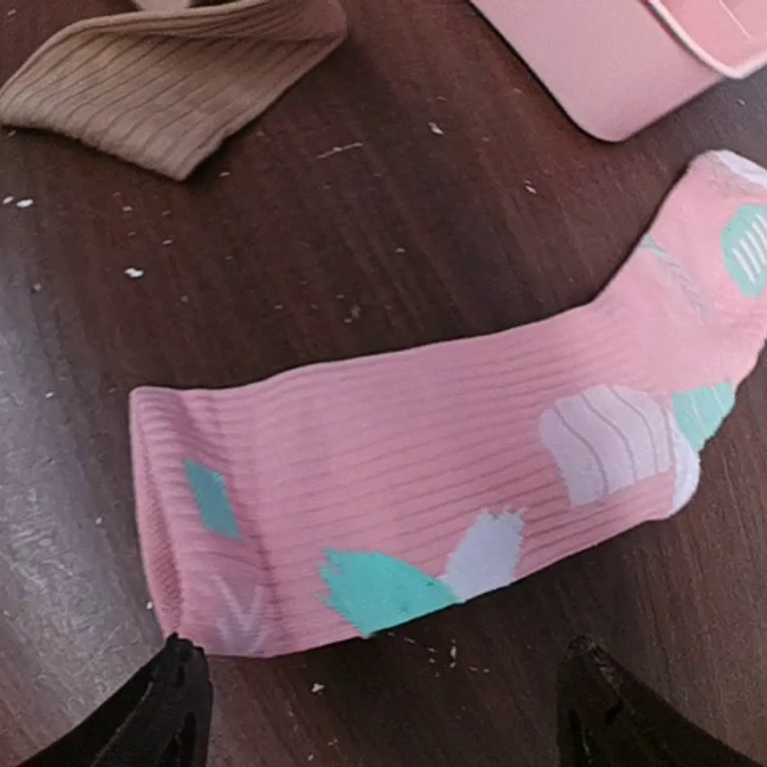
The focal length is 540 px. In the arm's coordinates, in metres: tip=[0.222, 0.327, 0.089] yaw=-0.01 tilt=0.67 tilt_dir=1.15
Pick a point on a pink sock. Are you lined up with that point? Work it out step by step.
Pink sock: at (462, 464)
Spot straight below the gripper: (337, 625)
Offset right in the picture ≈ 0.044 m
Offset up in the picture ≈ 0.042 m
Picture right, in the arm's axes = (cos(yaw), sin(yaw)) = (cos(-0.01), sin(-0.01)) = (1.000, -0.010)
Picture up, in the arm's axes = (-sin(yaw), cos(yaw)) = (0.010, 1.000)
Move = offset right * picture right + offset up * picture up = 0.044 * (1.000, -0.010) + 0.042 * (0.010, 1.000) = (0.044, 0.042) m
Goal = tip + move = (0.222, 0.327) + (0.044, 0.042) = (0.266, 0.369) m
Length of the move = sqrt(0.044^2 + 0.042^2) = 0.061 m
Lined up (within 0.02 m)? 0.061 >= 0.02, so no
